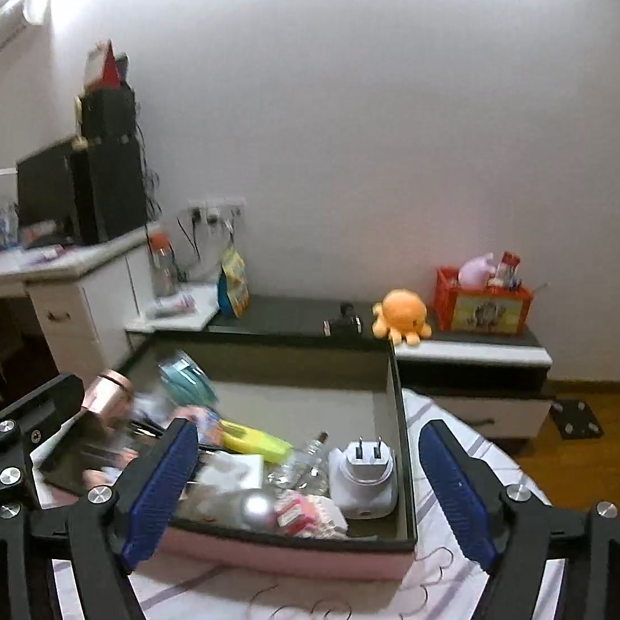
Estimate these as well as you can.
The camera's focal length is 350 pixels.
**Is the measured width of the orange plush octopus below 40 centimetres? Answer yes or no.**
Yes

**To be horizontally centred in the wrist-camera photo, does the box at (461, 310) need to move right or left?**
Left

